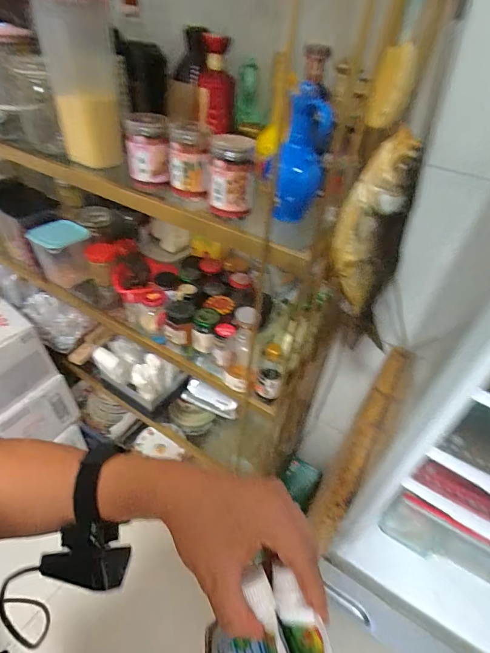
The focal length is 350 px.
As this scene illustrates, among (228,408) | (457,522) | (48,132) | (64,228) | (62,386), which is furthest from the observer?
(62,386)

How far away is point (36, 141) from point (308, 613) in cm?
95.2

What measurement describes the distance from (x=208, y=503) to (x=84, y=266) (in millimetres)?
912

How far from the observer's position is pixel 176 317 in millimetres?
832

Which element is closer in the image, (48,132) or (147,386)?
(48,132)

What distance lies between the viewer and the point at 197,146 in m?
0.57

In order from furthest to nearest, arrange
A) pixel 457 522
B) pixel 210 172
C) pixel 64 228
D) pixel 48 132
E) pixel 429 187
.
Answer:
pixel 64 228, pixel 48 132, pixel 429 187, pixel 457 522, pixel 210 172

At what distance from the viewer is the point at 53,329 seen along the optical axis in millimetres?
1262

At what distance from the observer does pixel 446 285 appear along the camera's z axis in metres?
0.76

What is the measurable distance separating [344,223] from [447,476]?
489 mm

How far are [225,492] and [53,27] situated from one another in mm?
876

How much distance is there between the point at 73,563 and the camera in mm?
279

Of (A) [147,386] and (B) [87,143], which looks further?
(A) [147,386]

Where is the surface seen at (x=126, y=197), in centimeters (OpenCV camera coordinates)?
(-21.2, -23.0, 63.2)

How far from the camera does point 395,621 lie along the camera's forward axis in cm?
63.8

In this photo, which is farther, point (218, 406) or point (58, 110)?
point (218, 406)

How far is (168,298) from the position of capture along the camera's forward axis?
87.4 cm

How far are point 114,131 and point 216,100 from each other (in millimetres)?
198

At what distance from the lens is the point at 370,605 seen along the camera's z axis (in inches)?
25.66

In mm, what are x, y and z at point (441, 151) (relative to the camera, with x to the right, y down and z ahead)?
(415, -370, 745)

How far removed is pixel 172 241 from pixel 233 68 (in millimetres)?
505

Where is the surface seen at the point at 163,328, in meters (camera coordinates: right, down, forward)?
(-0.198, 0.004, 0.860)

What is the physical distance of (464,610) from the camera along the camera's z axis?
2.007 ft
